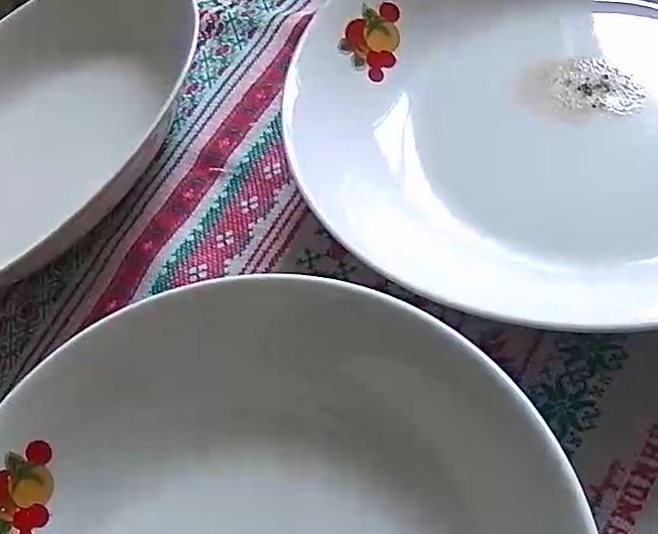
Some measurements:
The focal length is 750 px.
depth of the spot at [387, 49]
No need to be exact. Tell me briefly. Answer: Measured from the camera, the spot at [387, 49] is 10 in away.
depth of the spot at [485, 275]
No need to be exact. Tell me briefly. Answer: Measured from the camera, the spot at [485, 275] is 7 in away.
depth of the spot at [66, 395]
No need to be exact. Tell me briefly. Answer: Measured from the camera, the spot at [66, 395] is 7 in away.
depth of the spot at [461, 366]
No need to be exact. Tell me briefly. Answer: Measured from the camera, the spot at [461, 366] is 6 in away.
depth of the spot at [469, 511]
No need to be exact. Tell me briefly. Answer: Measured from the camera, the spot at [469, 511] is 6 in away.
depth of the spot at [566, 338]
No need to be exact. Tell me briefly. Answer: Measured from the camera, the spot at [566, 338] is 7 in away.
